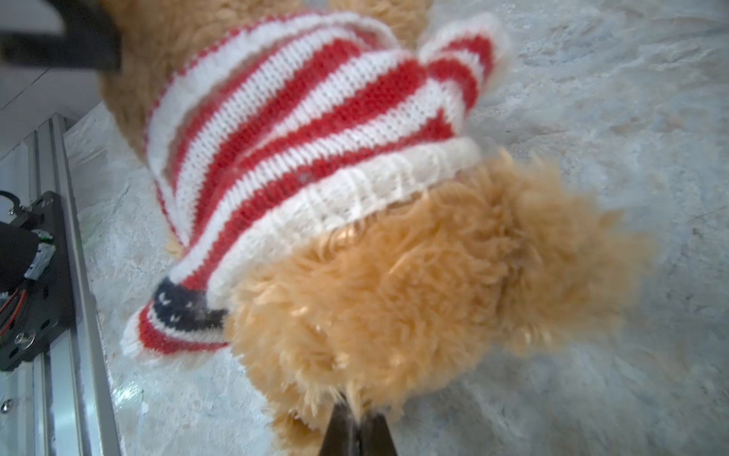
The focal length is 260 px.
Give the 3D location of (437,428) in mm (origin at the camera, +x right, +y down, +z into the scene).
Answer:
(45, 88, 132)

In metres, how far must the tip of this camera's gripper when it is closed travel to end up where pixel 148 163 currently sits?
0.114

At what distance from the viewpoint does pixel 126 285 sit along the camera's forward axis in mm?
239

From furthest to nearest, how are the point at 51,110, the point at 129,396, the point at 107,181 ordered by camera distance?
the point at 51,110 → the point at 107,181 → the point at 129,396

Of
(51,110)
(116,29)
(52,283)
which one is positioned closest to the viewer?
(116,29)

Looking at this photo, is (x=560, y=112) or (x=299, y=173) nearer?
(x=299, y=173)

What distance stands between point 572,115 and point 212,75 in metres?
0.215

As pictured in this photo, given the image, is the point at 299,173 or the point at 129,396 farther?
the point at 129,396

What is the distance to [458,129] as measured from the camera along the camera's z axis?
8.4 cm

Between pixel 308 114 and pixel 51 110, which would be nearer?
pixel 308 114

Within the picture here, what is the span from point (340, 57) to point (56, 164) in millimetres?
509

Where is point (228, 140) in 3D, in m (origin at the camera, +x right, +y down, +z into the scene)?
(-0.041, -0.032, 0.085)

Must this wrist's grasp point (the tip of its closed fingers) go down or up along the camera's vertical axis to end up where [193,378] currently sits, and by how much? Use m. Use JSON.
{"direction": "down", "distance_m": 0.038}

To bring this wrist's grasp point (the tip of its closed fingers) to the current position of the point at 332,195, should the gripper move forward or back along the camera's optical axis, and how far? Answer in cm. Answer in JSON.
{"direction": "back", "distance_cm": 2.1}

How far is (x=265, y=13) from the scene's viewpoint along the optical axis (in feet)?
0.340

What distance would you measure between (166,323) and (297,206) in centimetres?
8.0

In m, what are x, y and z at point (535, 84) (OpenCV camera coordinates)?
(0.136, -0.111, 0.188)

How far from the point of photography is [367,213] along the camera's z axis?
7.4 cm

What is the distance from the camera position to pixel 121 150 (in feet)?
1.087

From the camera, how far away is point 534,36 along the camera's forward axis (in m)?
0.205

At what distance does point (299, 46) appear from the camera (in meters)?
0.080

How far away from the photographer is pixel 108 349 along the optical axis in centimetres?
21.8

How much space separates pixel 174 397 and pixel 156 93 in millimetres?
185

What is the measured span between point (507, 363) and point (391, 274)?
104 millimetres

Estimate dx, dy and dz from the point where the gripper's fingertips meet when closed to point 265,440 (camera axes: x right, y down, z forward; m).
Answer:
(-0.050, 0.059, 0.060)

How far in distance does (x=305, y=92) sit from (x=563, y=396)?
167 mm

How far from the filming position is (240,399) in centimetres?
16.8
